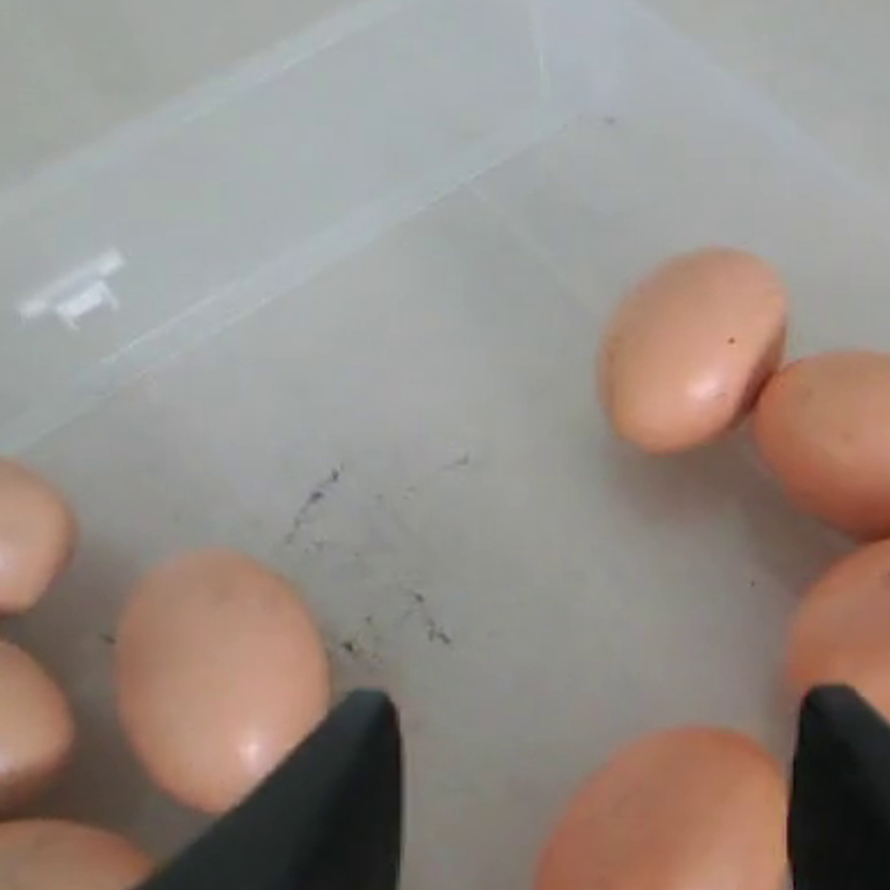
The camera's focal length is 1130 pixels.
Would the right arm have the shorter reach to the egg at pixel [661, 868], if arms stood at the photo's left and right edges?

Yes

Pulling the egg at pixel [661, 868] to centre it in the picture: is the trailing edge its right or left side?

Right

